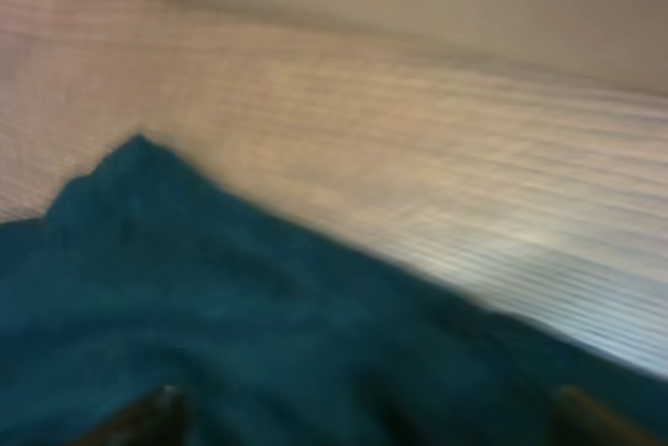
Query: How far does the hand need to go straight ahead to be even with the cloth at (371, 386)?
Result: Along the tool axis, the cloth at (371, 386) sits beyond the tool tip by 3.2 inches.
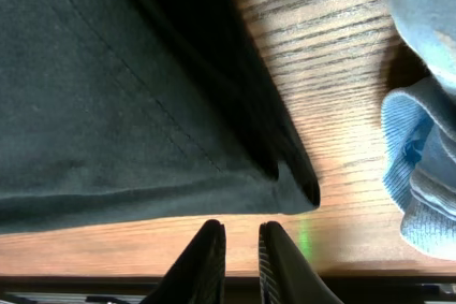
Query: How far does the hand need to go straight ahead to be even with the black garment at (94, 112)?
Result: Along the tool axis, the black garment at (94, 112) sits beyond the tool tip by 2.0 inches.
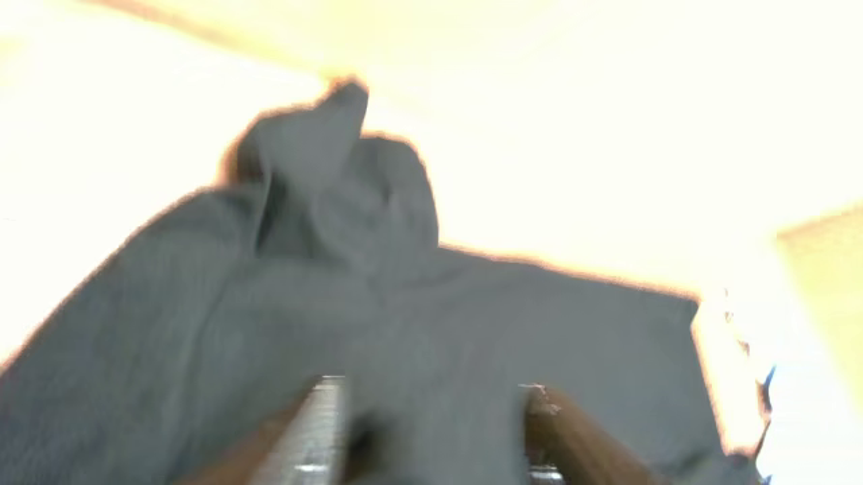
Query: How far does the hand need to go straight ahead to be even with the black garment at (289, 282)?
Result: Along the tool axis, the black garment at (289, 282) sits beyond the tool tip by 6.4 inches.
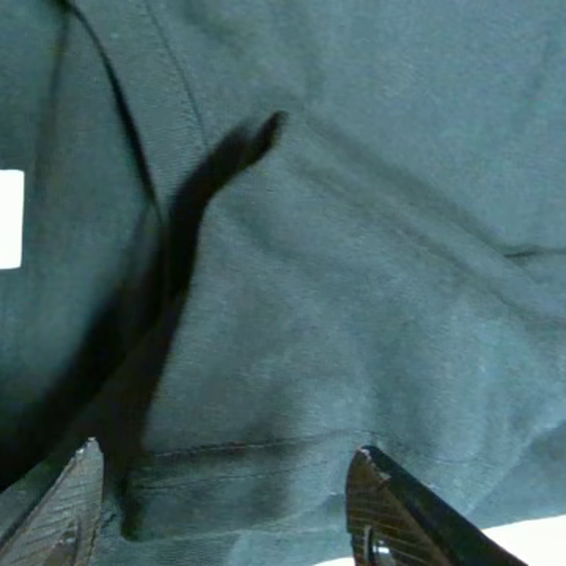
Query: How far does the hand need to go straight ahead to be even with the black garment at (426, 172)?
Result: Along the tool axis, the black garment at (426, 172) sits beyond the tool tip by 4.5 inches.
